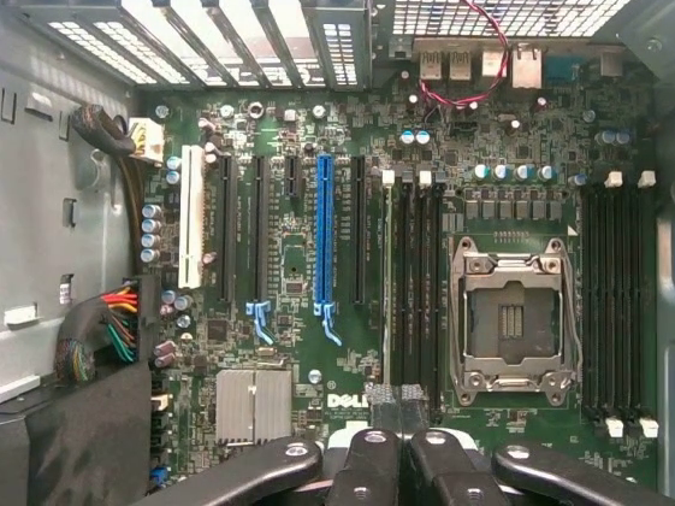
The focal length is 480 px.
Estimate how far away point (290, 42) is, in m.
0.229
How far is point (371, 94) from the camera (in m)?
0.300
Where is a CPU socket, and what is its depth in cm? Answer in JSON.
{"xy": [510, 324], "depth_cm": 29.0}
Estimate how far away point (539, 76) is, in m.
0.270
